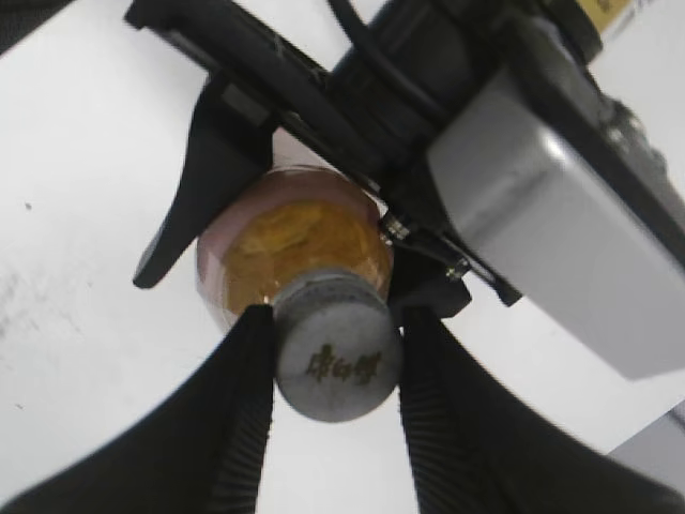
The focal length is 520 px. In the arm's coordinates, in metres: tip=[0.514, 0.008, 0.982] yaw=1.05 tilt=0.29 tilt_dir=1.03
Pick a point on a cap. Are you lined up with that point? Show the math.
Cap: at (337, 359)
Spot straight below the gripper: (340, 347)
Offset right in the image ≈ -0.002 m
Offset up in the image ≈ 0.002 m
Image right, in the arm's axes = (cos(yaw), sin(yaw)) = (cos(1.05), sin(1.05)) = (0.498, 0.867)
Image up, in the arm's axes = (-sin(yaw), cos(yaw)) = (-0.867, 0.498)
Move = offset right × image right + offset up × image up = -0.002 × (0.498, 0.867) + 0.002 × (-0.867, 0.498) = (-0.003, -0.001) m
Target = tip + move = (0.514, 0.008) + (-0.003, -0.001) = (0.511, 0.007) m
Length of the move = √((-0.003)² + (-0.001)²) = 0.003 m
Lined up (within 0.02 m)? 0.003 < 0.02, so yes
